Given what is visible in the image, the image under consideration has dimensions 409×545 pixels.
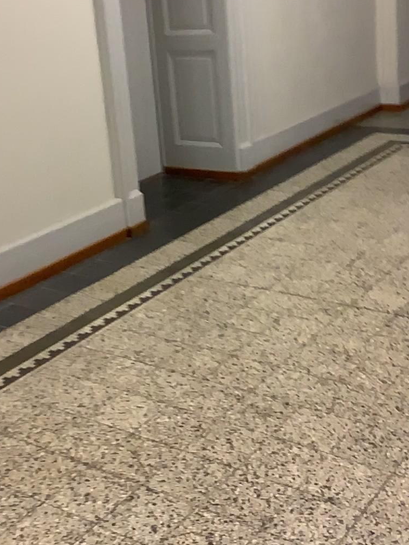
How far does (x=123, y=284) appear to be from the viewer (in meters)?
4.08

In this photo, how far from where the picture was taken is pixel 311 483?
2.56 meters

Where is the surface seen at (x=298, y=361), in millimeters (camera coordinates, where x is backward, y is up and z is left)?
(-3277, -326, -348)

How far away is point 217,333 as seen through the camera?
3.55 m

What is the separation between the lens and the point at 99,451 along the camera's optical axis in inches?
110

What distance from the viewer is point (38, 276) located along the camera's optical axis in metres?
4.25

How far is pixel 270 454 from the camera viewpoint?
272 centimetres

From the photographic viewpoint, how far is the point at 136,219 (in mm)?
4829

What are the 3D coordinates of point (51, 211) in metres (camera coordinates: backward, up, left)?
(-4.32, 0.30, 0.77)

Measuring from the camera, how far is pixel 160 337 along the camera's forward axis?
11.6 ft

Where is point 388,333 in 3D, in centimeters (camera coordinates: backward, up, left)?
(-344, -23, -71)

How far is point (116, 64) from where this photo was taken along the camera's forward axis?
4517 mm
